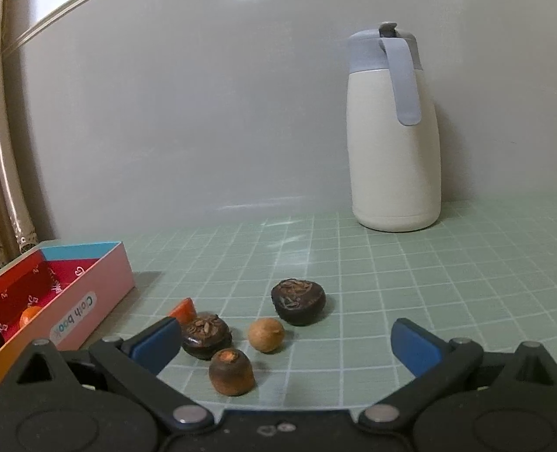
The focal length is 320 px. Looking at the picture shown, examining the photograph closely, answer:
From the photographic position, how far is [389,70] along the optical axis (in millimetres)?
343

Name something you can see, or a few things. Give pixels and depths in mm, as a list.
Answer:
- white jug (393, 140): 368 mm

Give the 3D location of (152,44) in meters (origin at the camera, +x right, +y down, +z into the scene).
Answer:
(-0.240, -0.348, 0.515)

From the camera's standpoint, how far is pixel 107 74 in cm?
54.9

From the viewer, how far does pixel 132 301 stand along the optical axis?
1.117 ft

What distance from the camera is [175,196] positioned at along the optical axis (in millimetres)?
608

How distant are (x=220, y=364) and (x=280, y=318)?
0.09 metres

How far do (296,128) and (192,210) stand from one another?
0.825 ft

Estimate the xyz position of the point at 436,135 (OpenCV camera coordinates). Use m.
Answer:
(0.206, -0.122, 0.380)

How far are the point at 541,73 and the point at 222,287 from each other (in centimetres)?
64.1

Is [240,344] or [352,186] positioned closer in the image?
[240,344]

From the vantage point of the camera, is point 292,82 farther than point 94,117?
No

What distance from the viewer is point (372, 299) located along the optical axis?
0.28m

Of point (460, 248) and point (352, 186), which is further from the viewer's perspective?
point (352, 186)

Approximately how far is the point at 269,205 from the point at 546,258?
17.55 inches

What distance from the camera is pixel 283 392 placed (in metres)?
0.20

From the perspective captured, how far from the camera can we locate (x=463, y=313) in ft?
0.77

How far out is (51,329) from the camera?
226 mm
